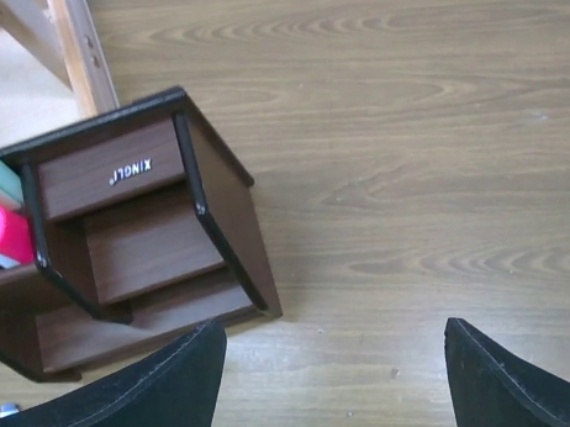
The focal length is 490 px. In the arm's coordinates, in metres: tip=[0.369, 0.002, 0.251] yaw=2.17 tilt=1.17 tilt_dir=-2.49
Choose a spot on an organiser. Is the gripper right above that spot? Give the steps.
Organiser: pixel (140, 172)
Spot straight below the gripper: (381, 380)
Gap right in the picture ≈ -0.137 m
Gap up in the picture ≈ 0.117 m
Picture right, in the arm's axes = (cos(yaw), sin(yaw)) = (cos(2.17), sin(2.17)) = (-0.564, 0.826)
Picture up, in the arm's axes = (-sin(yaw), cos(yaw)) = (-0.826, -0.564)
Move = gap right * picture right + gap up * picture up = -0.137 * (-0.564, 0.826) + 0.117 * (-0.826, -0.564) = (-0.019, -0.179) m
Target = tip + move = (0.369, 0.002) + (-0.019, -0.179) = (0.350, -0.177) m
Length of the move = sqrt((-0.019)^2 + (-0.179)^2) = 0.180 m
Lined up (within 0.02 m)? 0.180 >= 0.02, so no
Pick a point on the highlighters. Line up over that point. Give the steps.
Highlighters: pixel (4, 233)
Spot straight below the gripper: (381, 380)
Gap right in the picture ≈ -0.202 m
Gap up in the picture ≈ 0.074 m
Picture right, in the arm's axes = (cos(yaw), sin(yaw)) = (cos(2.17), sin(2.17)) = (-0.564, 0.826)
Picture up, in the arm's axes = (-sin(yaw), cos(yaw)) = (-0.826, -0.564)
Move = gap right * picture right + gap up * picture up = -0.202 * (-0.564, 0.826) + 0.074 * (-0.826, -0.564) = (0.053, -0.209) m
Target = tip + move = (0.369, 0.002) + (0.053, -0.209) = (0.422, -0.207) m
Length of the move = sqrt(0.053^2 + (-0.209)^2) = 0.216 m
Already lined up (within 0.02 m)? 0.216 >= 0.02, so no
